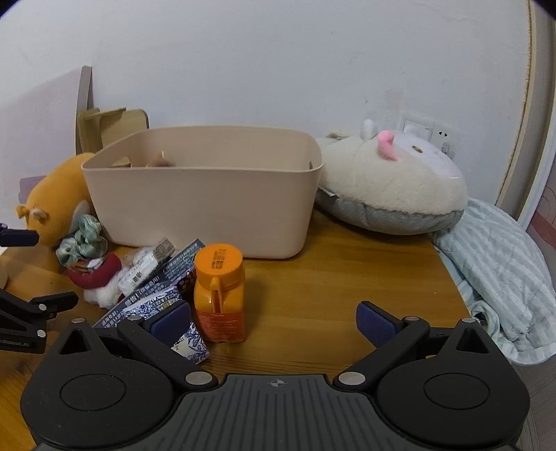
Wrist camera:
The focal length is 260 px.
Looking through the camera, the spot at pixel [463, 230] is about 39.1 cm away.
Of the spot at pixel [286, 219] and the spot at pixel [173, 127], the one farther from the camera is the spot at pixel [173, 127].
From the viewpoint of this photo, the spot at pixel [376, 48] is 40.7 cm away.
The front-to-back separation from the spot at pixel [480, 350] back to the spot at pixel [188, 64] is 39.4 cm.
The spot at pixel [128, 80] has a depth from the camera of 47.2 cm.
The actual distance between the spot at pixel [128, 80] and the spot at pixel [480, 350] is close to 74.0 cm.
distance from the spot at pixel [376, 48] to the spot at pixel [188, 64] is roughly 41.1 cm
